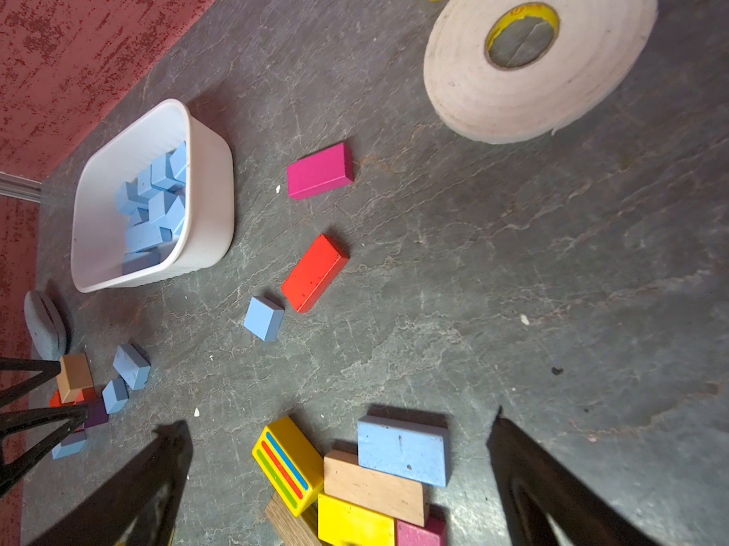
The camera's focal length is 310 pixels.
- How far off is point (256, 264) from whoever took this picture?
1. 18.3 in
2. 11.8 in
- 2
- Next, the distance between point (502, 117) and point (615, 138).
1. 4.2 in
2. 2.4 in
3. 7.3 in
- 2
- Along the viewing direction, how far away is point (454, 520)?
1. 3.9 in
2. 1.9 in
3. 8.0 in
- 3
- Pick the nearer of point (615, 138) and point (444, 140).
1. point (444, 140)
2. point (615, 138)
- 2
